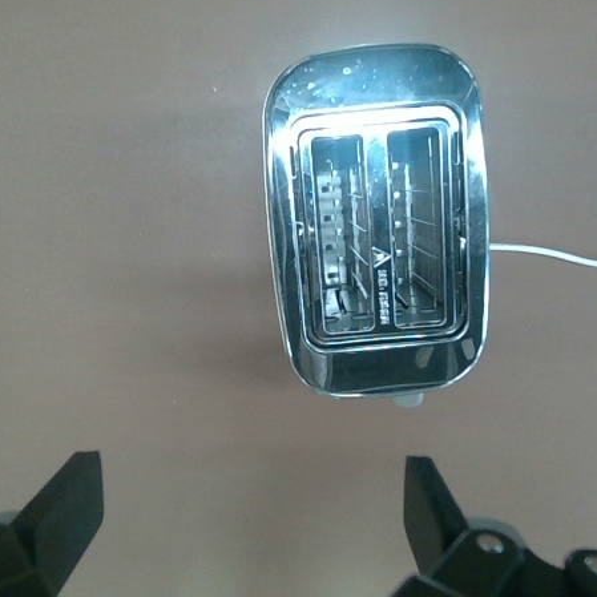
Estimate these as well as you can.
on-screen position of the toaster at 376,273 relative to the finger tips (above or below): above
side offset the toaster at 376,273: right by 74 mm
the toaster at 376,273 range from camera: 370 mm
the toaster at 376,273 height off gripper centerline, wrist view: up by 40 mm
